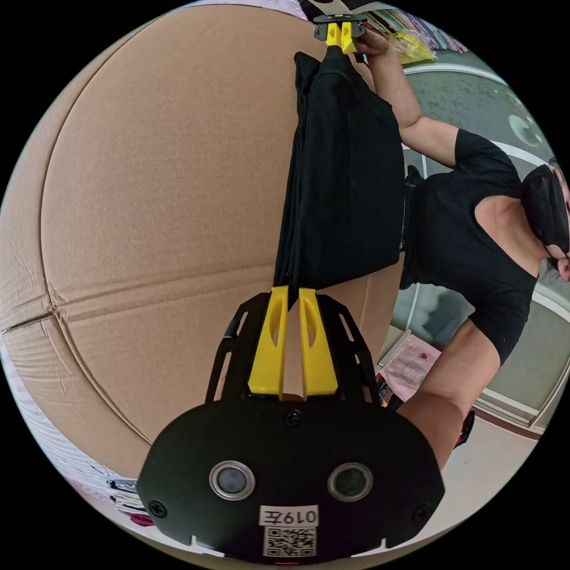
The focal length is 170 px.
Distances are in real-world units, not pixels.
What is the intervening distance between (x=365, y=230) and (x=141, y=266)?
1.184 ft

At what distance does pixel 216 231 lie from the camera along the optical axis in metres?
0.186

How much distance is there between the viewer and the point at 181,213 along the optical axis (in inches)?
6.16

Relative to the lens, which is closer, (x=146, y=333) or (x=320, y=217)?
(x=146, y=333)

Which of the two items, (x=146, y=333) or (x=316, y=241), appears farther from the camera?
(x=316, y=241)

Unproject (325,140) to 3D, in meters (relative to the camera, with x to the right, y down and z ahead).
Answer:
(0.055, -0.213, 0.181)

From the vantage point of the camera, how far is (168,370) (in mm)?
191

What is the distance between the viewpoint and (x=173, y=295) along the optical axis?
177 mm

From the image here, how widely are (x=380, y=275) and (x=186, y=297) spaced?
47.0 centimetres

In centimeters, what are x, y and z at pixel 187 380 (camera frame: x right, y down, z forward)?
(-15.5, 14.3, 21.2)

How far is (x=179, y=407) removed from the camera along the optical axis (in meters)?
0.210

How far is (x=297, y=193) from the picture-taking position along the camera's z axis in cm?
20.6

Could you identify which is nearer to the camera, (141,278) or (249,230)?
(141,278)

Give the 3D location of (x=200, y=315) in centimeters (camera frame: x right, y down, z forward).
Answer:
(-11.5, 3.5, 20.4)

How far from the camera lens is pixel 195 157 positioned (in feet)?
0.459

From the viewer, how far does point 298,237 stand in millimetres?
221

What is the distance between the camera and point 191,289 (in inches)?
7.45

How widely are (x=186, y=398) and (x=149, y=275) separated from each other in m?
0.207

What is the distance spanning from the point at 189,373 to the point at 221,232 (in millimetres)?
210

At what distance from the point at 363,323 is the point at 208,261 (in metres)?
0.430

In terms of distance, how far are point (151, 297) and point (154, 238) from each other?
0.227 feet
